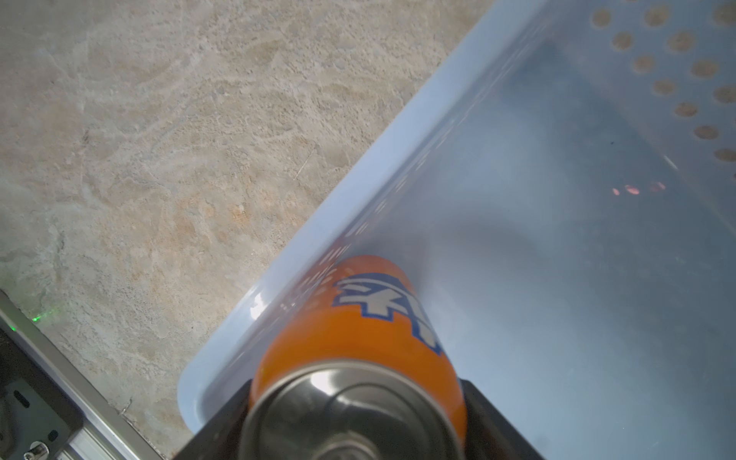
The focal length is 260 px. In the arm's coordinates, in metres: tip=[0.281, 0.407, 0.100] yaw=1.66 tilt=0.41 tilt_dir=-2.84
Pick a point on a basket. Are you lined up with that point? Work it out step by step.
Basket: at (358, 191)
Spot straight below the gripper: (369, 315)
Gap right in the picture: about 0.000 m
Gap up in the picture: about 0.068 m
Picture right, in the arm's axes = (cos(yaw), sin(yaw)) = (cos(1.66), sin(1.66)) = (-0.089, 0.996)
Picture up, in the arm's axes = (-sin(yaw), cos(yaw)) = (-0.996, -0.089)
Move = gap right * picture right + gap up * picture up = 0.000 * (-0.089, 0.996) + 0.068 * (-0.996, -0.089) = (-0.068, -0.006) m
Target = tip + move = (0.281, 0.407) + (-0.068, -0.006) = (0.213, 0.401) m
Length of the move = sqrt((-0.068)^2 + (-0.006)^2) = 0.068 m
Lined up (within 0.02 m)? 0.068 >= 0.02, so no
